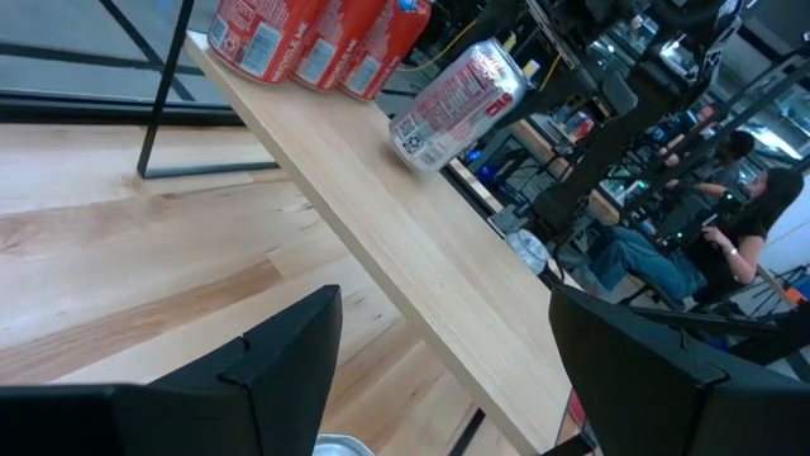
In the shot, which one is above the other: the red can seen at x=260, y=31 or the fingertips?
the red can seen at x=260, y=31
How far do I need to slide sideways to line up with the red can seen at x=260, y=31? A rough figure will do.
0.12 m left
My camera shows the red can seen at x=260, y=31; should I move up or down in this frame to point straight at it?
up
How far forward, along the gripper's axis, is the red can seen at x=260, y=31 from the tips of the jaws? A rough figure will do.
about 0.23 m
